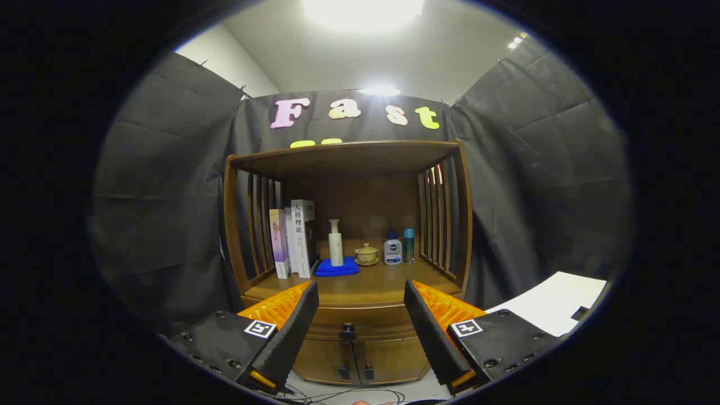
From the lens, the lidded tea cup near (367, 253) is about 59.8 centimeters away.
Between the countertop near (360, 287) and the wooden cabinet near (349, 169), the nearer to the camera turns out to be the countertop.
The depth of the blue cloth near (331, 270) minus the depth of the dark round knob near (347, 331) comes out to 20.9 centimeters.
The scene depth at the white bottle near (336, 243) is 58.7 centimeters.
The range from the camera to pixel (418, 246) is 69.5 centimeters.
The camera sees pixel (253, 193) at a depth of 48.5 centimeters.
